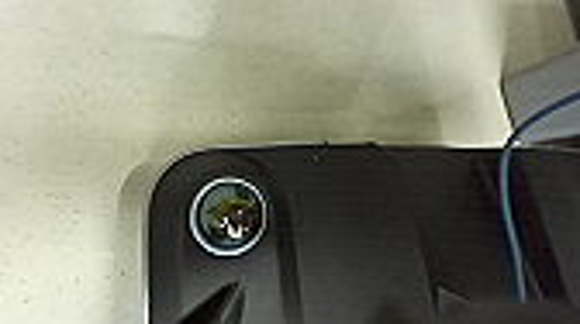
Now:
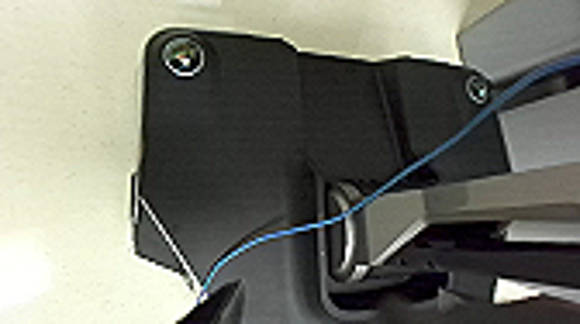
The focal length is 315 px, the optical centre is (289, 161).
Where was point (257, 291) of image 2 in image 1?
out of view
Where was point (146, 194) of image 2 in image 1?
out of view
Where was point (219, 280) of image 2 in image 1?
out of view
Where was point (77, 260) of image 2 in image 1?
out of view
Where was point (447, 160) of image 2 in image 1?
out of view
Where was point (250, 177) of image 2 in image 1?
out of view
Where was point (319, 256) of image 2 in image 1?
out of view
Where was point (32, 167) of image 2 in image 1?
out of view
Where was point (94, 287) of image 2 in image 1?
out of view
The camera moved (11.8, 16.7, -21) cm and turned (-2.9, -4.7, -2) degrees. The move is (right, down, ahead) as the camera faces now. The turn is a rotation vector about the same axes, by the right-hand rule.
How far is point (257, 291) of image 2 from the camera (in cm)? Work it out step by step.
In image 1: out of view, so can't triangulate
Depth by eye ≈ 38.8 cm
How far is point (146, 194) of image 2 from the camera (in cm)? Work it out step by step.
In image 1: out of view, so can't triangulate
Depth by eye ≈ 39.1 cm
